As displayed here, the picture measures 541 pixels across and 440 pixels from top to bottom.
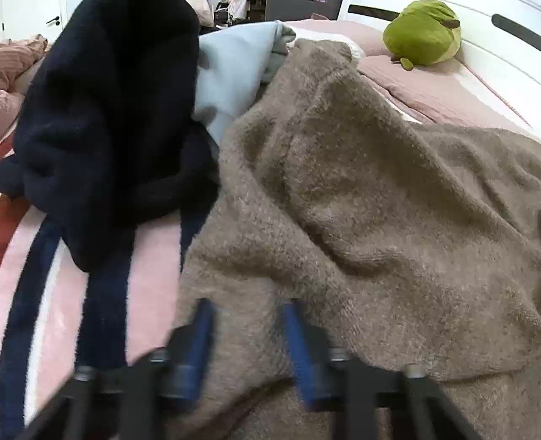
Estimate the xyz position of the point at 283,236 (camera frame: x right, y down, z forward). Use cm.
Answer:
(0.6, 0.7, 12.0)

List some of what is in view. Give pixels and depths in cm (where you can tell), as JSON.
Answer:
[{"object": "fuzzy taupe sweater", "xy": [356, 215], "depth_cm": 13.2}, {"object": "green plush toy", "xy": [423, 32]}, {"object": "light blue cloth", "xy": [232, 71], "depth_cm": 17.6}, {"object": "dark navy garment", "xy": [114, 113], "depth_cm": 13.6}]

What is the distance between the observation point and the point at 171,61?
6.07 inches

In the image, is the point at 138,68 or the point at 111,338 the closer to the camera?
the point at 111,338

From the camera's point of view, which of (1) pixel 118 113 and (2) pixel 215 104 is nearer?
(1) pixel 118 113

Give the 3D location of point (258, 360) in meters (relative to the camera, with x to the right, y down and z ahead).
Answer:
(-0.004, 0.055, 0.091)

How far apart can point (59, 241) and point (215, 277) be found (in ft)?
0.47

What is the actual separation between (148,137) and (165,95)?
34mm

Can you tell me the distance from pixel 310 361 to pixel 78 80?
7.53 inches

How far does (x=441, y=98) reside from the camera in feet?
1.29

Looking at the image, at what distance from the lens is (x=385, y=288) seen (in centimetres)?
12.2

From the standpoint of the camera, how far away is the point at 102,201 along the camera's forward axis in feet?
0.44

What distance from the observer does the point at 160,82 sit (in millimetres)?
153

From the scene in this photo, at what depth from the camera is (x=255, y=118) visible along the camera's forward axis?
14.5cm

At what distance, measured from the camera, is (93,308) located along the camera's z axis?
124 mm

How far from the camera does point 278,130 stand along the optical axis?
0.14 m

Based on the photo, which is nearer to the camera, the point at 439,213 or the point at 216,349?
the point at 216,349

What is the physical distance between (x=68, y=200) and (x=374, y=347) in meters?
0.18
